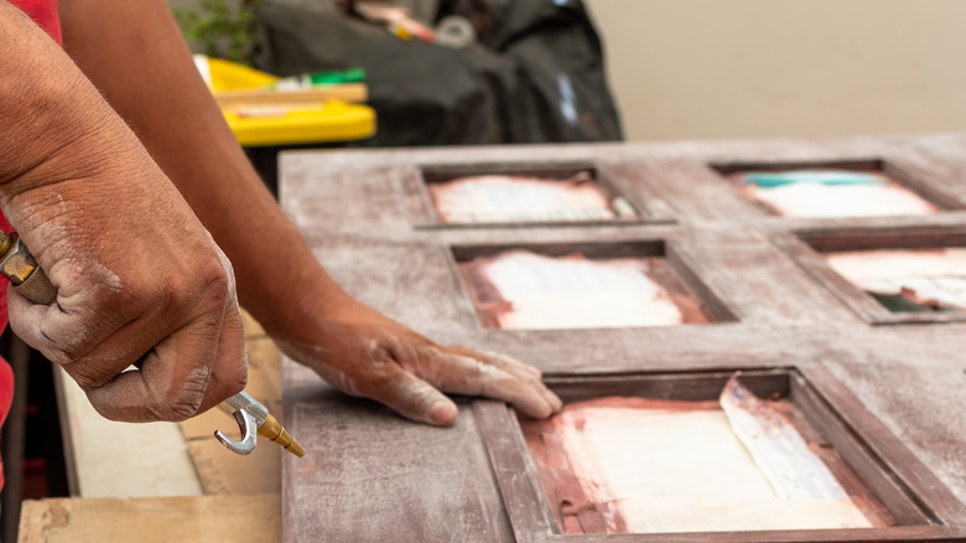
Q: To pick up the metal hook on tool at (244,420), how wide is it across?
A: 0.8 inches
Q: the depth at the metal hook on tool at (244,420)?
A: 25.1 inches
